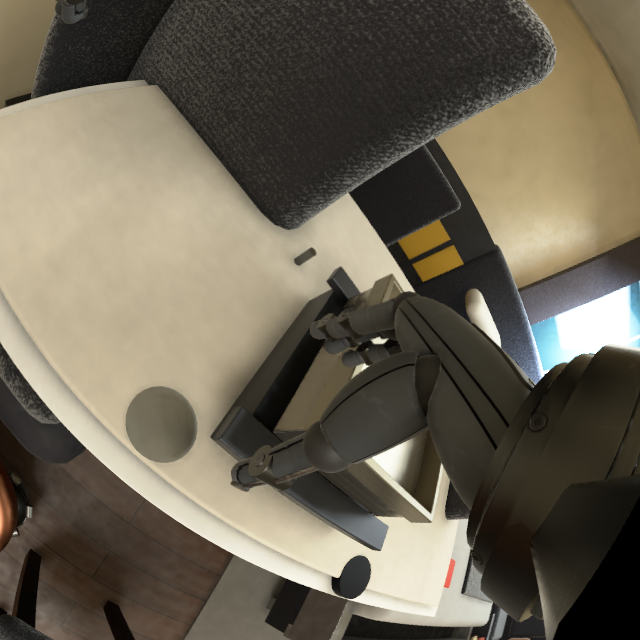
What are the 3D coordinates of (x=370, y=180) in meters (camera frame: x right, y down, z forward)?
(0.218, -0.601, 1.180)

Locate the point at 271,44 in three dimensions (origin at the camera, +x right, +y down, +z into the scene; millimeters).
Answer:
(-70, -398, 298)

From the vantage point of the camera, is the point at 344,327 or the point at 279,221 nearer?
the point at 344,327

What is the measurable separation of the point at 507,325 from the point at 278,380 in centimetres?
257.3

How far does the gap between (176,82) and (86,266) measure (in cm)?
38.8

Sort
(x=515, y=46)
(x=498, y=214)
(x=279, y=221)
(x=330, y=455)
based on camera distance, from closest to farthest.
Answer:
(x=330, y=455) < (x=515, y=46) < (x=279, y=221) < (x=498, y=214)

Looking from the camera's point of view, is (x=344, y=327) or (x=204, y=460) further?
(x=204, y=460)

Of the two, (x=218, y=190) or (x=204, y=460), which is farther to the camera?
(x=218, y=190)

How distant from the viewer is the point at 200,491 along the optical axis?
264 mm

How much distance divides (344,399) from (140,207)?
37.0 centimetres

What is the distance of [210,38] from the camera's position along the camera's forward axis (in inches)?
12.07

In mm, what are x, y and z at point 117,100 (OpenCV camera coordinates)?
(-329, -356, 312)

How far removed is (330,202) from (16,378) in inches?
21.00

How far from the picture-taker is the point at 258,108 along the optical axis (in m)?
0.37

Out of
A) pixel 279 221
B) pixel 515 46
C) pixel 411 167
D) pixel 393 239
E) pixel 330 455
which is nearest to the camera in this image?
pixel 330 455

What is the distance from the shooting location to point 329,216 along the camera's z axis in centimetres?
65.2

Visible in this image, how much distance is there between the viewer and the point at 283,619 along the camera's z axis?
2.306 feet

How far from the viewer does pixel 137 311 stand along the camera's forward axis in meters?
0.28

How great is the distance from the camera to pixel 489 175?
185.1 centimetres

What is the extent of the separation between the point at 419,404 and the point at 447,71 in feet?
1.31

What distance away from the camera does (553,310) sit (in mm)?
2110

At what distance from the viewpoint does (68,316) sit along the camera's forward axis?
221mm

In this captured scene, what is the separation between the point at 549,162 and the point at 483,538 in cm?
259.7
